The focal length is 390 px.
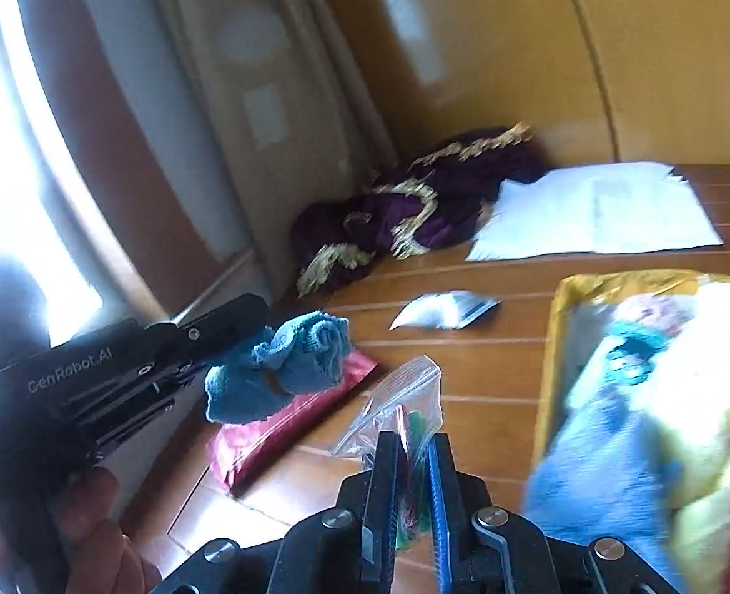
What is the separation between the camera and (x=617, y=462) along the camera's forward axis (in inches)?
4.06

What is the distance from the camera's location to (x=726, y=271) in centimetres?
23.9

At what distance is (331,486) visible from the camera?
0.254 metres

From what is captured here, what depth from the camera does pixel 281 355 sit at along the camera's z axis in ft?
0.501

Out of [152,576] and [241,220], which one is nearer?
[152,576]

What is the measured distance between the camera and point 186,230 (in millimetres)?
458

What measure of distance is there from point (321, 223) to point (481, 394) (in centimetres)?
34.0

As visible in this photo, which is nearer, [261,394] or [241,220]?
[261,394]

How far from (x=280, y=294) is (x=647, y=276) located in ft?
1.592

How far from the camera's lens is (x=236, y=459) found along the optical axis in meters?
0.293

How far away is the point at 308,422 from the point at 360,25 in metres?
0.658

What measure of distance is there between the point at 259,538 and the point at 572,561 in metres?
0.251

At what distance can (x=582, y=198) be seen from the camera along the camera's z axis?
44.6 centimetres

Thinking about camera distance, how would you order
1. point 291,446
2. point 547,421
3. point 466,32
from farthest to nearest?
1. point 466,32
2. point 291,446
3. point 547,421

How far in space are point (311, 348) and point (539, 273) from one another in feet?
0.948

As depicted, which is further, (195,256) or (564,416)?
(195,256)

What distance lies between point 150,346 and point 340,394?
0.218 metres

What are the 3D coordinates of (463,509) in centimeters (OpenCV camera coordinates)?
(2.1, 4.7, 7.4)

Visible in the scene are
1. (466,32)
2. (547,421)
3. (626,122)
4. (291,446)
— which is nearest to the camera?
(547,421)

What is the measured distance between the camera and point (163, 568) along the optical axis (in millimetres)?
241

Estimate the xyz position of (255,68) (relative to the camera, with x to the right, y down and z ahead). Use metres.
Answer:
(-0.162, -0.327, 0.463)

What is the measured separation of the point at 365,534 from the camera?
0.070 metres

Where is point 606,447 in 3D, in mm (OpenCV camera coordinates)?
(85, 52, 109)
